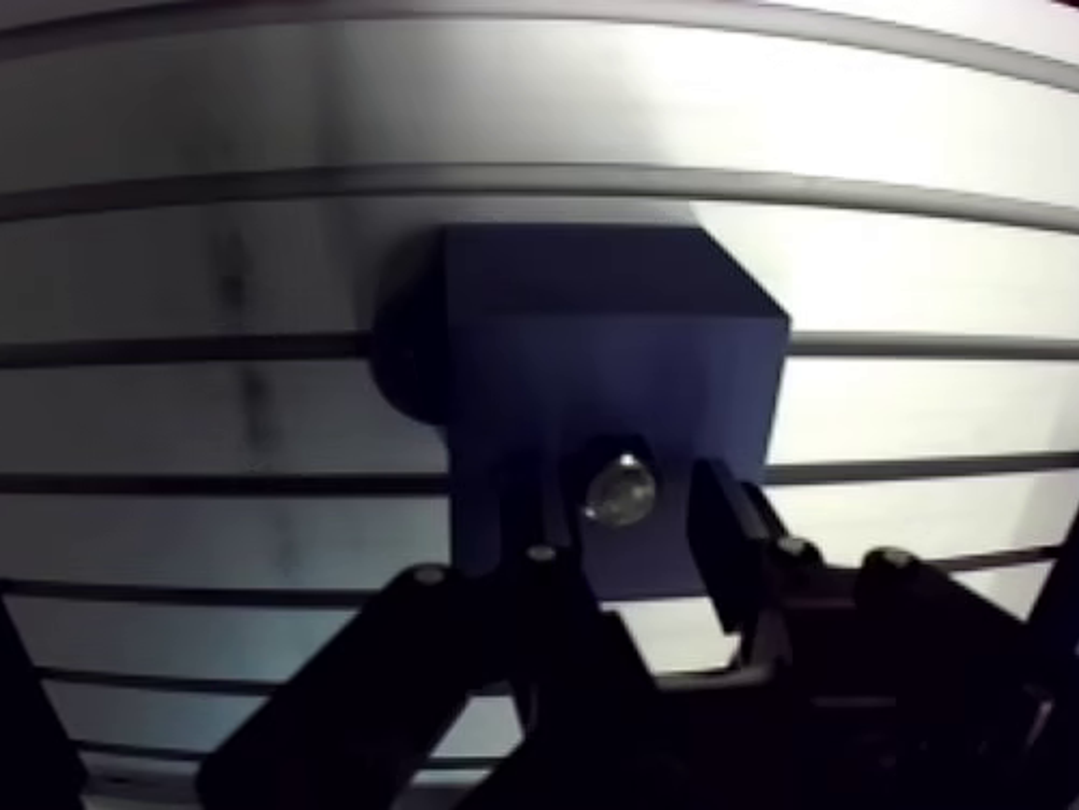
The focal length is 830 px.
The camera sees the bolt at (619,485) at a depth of eighteen centimetres.
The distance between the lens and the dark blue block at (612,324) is seventeen centimetres.
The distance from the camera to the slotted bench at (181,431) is twenty-six centimetres.
